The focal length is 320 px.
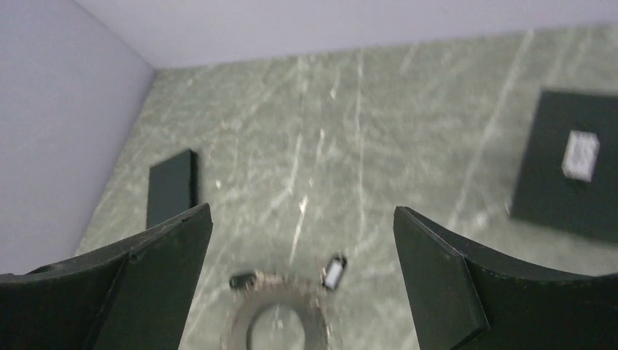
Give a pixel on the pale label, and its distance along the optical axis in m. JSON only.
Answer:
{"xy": [580, 155], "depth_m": 0.326}

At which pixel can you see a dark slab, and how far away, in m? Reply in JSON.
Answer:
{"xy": [554, 182], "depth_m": 0.327}

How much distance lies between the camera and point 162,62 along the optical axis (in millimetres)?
764

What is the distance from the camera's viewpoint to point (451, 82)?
0.445m

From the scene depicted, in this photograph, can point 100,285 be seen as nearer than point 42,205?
Yes

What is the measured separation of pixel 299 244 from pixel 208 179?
229 mm

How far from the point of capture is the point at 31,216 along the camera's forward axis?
0.604m

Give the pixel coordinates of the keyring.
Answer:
[275, 330]

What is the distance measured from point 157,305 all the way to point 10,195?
2.300ft

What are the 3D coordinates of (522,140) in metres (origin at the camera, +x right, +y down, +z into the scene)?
(0.251, -0.040, 0.378)

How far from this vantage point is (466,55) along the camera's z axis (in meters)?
0.451

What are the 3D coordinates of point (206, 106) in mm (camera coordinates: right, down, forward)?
(-224, -139, 653)

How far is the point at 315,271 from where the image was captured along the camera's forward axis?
0.424m

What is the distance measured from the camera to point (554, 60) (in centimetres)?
39.7

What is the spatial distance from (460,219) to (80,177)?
743 millimetres

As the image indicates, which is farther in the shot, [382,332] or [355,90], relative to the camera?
[355,90]

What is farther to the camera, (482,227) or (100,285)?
(482,227)

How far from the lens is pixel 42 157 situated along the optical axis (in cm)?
61.3

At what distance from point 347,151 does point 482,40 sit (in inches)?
9.82

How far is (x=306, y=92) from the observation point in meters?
0.552
